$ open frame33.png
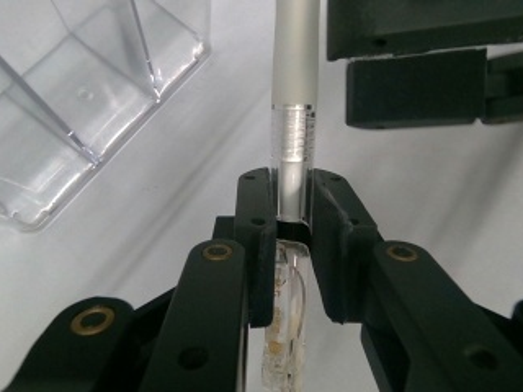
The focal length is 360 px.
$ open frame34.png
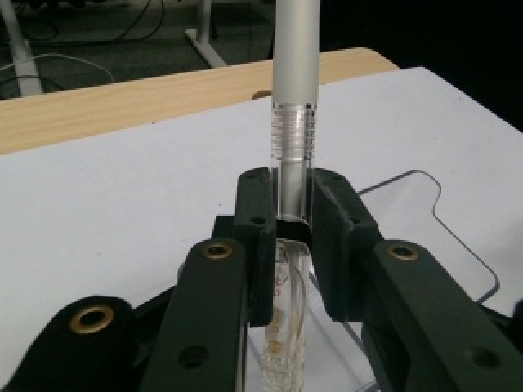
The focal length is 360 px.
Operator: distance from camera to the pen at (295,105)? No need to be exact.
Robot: 101 mm.
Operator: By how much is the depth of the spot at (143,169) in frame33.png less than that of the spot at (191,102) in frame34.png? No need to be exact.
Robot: 201 mm.
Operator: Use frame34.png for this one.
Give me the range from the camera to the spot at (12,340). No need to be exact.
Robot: 179 mm.
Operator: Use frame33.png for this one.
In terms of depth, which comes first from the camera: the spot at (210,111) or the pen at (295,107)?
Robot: The pen at (295,107).
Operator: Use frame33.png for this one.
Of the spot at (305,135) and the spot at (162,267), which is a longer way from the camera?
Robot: The spot at (162,267).
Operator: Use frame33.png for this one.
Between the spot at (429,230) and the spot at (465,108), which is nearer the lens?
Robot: The spot at (465,108).
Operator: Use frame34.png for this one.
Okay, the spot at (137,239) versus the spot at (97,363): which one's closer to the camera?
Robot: The spot at (97,363).
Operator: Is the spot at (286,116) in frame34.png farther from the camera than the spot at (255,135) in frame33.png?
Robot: No.
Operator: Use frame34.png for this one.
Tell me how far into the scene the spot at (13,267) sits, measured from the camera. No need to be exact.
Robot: 203 mm.
